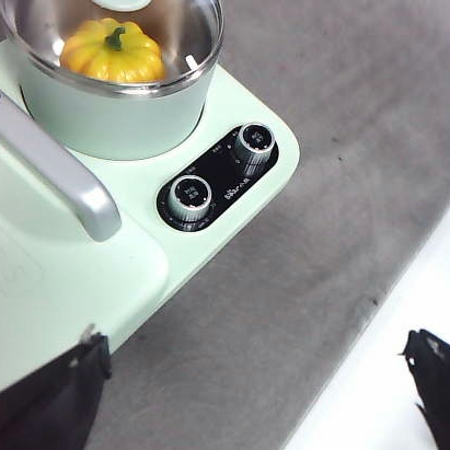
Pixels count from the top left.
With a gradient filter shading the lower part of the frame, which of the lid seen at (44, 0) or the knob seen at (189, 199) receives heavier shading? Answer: the knob
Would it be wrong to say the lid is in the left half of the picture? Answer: no
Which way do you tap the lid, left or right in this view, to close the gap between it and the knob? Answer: right
